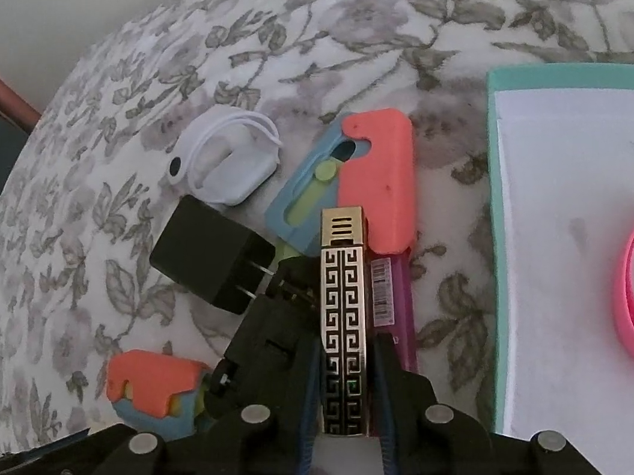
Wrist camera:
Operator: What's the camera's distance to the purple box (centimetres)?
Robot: Around 13.3 centimeters.
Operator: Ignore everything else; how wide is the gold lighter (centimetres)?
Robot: Around 1.5 centimeters.
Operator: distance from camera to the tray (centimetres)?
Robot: Around 12.7 centimeters.
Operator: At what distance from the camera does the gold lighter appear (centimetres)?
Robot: Around 11.8 centimeters.
